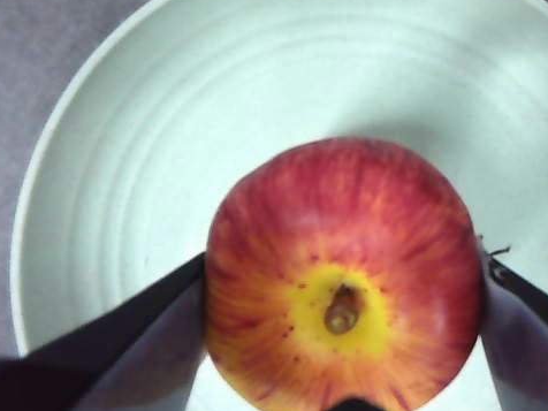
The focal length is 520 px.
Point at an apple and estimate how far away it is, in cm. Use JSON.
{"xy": [343, 263], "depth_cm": 10.5}
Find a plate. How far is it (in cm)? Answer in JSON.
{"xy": [289, 44], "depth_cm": 17.3}
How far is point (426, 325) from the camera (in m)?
0.106
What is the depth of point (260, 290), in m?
0.106
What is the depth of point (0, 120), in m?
0.185
